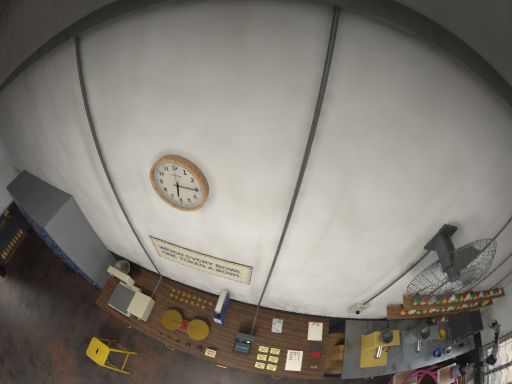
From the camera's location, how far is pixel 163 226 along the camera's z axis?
119.3 cm

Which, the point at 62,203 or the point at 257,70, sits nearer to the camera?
the point at 257,70

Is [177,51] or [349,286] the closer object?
[177,51]

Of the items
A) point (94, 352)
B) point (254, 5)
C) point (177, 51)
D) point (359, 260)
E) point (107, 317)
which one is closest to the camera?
point (254, 5)

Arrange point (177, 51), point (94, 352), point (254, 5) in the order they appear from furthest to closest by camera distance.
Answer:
point (94, 352)
point (177, 51)
point (254, 5)

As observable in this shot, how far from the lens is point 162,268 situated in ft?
5.682

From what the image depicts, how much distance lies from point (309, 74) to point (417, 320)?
2927 mm

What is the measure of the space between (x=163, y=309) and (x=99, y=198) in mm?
1253

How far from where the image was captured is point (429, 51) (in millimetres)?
330

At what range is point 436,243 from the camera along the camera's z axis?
2.379ft

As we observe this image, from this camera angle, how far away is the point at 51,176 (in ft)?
4.296

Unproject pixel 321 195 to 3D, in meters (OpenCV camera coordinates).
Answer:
(0.260, 0.014, 0.769)

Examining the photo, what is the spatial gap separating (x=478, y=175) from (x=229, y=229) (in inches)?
50.36

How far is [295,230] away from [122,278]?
1682mm

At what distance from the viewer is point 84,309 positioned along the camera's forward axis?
6.337ft

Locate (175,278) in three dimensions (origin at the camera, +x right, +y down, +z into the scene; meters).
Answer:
(-0.827, 0.889, 1.820)

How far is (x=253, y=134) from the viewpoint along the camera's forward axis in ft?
2.195

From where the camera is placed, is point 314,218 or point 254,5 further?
point 314,218

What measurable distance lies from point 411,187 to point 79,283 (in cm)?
424.8

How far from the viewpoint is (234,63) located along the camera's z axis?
20.55 inches

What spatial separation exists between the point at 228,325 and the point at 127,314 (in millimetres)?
1050

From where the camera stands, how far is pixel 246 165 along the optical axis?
0.758 m

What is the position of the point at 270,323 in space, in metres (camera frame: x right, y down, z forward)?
(0.143, 1.297, 1.686)
